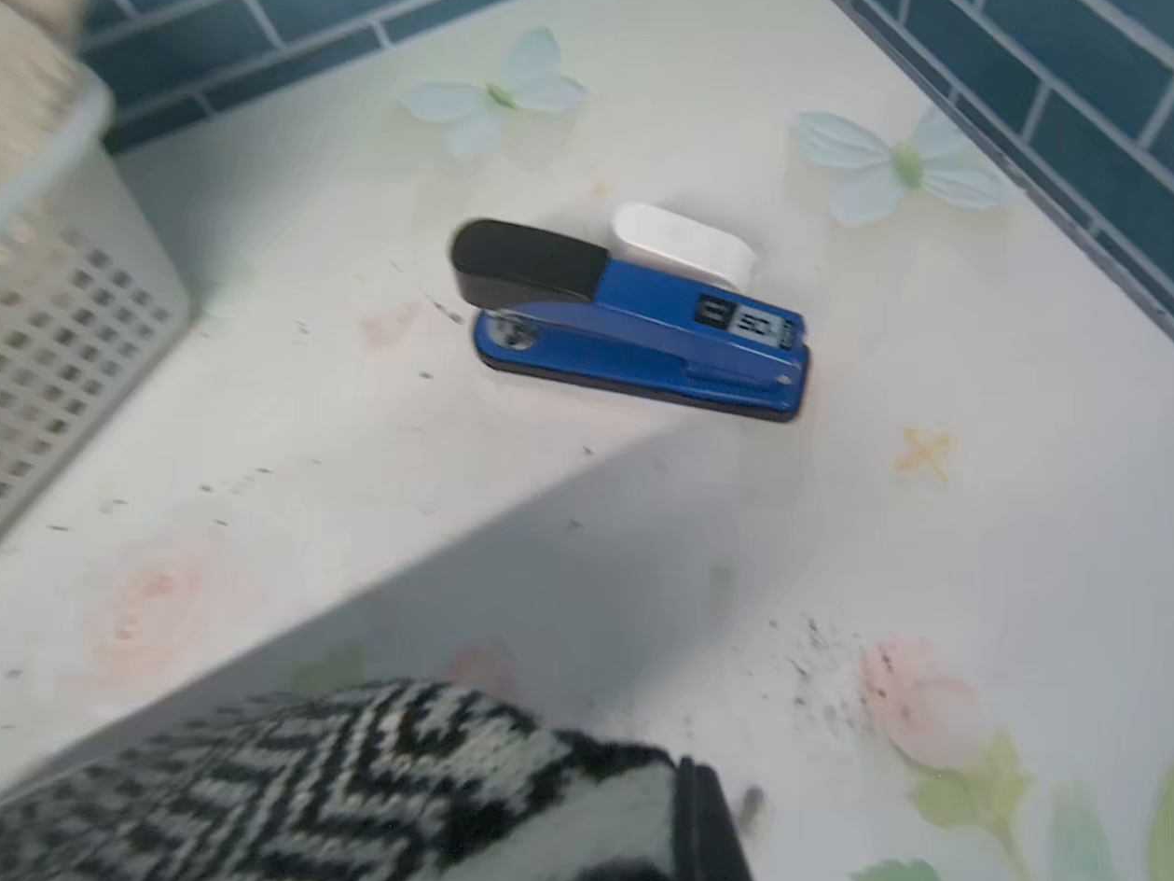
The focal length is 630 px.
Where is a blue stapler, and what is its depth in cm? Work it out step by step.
Position in the image: (628, 324)
Edge pixels: (458, 287), (811, 354)
Size in the image = √((811 - 458)² + (354 - 287)²) = 359 px
Physical size ≈ 14.8 cm
Depth = focal length × physical size / size in the image = 630 × 14.8 / 359 = 26.0 cm
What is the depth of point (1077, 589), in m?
0.229
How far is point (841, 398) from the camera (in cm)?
27.3
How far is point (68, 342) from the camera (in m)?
0.266
